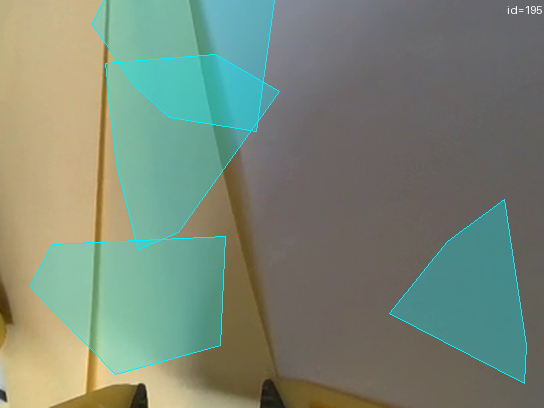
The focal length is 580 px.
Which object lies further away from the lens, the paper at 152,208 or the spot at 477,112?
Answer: the paper at 152,208
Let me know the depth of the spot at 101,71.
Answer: around 9.4 cm
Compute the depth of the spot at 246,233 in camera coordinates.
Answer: around 8.7 cm
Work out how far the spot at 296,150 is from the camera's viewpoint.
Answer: around 7.8 cm
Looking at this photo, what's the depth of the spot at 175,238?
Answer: around 9.6 cm
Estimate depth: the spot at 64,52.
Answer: around 9.8 cm
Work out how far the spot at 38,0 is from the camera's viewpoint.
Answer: around 9.8 cm
